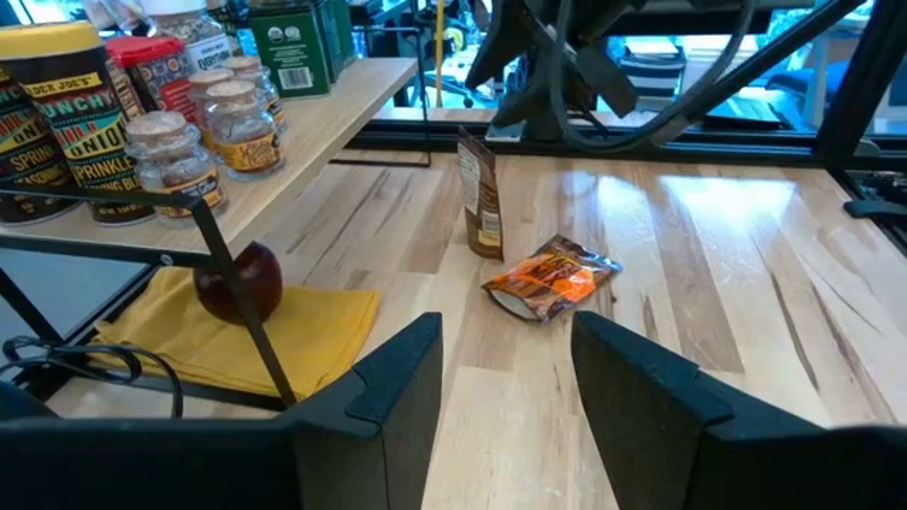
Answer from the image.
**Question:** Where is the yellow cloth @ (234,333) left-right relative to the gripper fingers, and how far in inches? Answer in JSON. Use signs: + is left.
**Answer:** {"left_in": 8.1}

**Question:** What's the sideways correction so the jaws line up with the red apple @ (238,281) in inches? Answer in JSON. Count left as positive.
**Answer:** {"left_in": 5.5}

